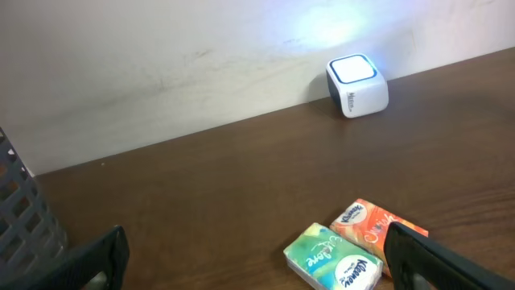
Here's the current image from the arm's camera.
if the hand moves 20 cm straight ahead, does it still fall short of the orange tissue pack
nope
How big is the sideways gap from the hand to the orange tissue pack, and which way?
10.7 cm right
